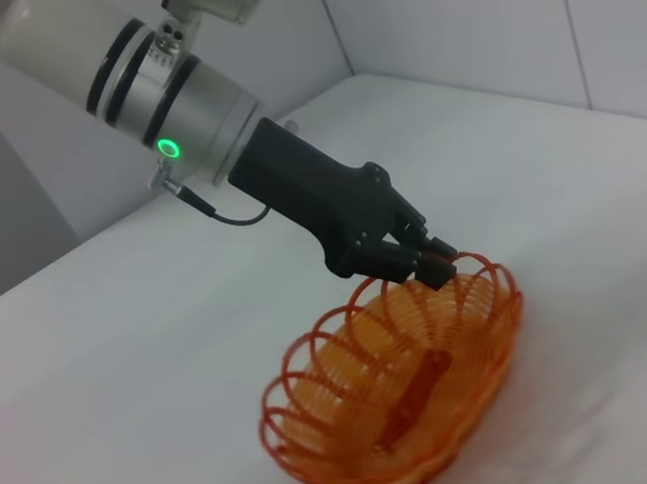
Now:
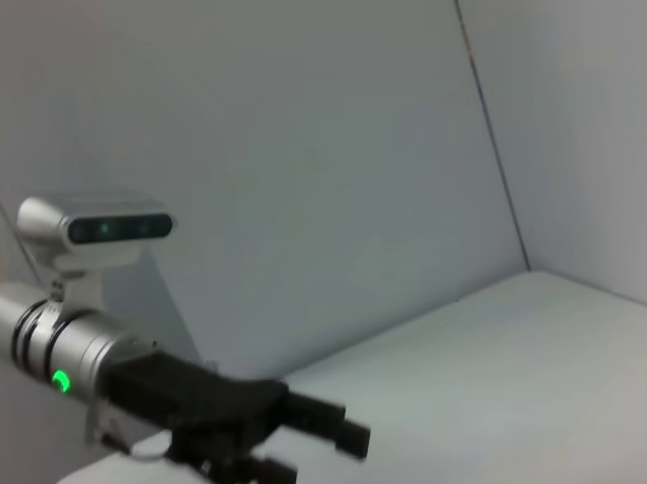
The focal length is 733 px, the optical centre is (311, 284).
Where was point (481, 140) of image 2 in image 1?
out of view
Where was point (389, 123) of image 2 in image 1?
out of view
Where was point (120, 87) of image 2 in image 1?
out of view
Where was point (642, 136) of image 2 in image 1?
out of view
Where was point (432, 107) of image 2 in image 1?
out of view
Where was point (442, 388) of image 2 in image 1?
hidden
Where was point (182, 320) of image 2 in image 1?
[27, 172]
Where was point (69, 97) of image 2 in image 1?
out of view
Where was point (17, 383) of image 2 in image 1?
out of view
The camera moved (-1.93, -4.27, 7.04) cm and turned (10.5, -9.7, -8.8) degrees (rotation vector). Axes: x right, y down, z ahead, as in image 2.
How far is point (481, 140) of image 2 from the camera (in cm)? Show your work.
In image 1: out of view, so can't triangulate
Depth by eye: about 82.2 cm
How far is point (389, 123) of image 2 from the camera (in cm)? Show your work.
In image 1: out of view, so can't triangulate
Depth by eye: about 78.7 cm
